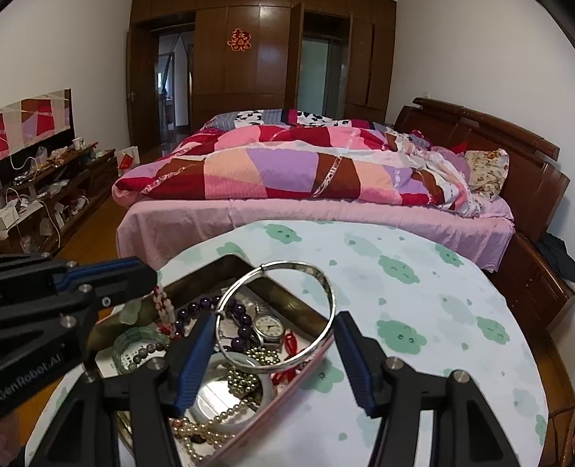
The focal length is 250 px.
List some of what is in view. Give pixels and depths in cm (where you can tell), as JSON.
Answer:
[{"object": "wooden nightstand", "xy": [535, 277]}, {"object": "open metal tin", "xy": [202, 272], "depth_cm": 24.4}, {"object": "cluttered low cabinet", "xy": [53, 189]}, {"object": "wristwatch", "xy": [268, 327], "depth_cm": 22.7}, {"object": "pink-and-white bead strand", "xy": [165, 309]}, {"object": "silver bangle", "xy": [280, 267]}]

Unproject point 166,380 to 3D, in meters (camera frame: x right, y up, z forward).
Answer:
(-0.040, -0.048, 0.063)

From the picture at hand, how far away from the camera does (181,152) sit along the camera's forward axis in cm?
106.0

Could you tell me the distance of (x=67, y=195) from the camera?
1227 millimetres

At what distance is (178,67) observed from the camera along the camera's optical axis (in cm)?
333.3

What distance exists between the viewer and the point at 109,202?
5.506 ft

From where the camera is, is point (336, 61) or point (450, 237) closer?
point (450, 237)

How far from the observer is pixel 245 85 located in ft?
8.615

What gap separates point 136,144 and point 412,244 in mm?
3494

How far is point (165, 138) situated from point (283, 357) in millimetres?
4313

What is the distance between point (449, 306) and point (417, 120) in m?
2.436

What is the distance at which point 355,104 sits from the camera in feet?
9.267

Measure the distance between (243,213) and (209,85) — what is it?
2.674m

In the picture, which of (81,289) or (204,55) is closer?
(81,289)

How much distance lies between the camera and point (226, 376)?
0.608 ft

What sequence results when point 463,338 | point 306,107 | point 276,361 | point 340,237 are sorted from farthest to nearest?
point 306,107 > point 340,237 > point 463,338 > point 276,361

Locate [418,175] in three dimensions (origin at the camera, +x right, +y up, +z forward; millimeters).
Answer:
(614, 282, 1006)

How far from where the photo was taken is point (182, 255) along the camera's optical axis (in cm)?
31.1
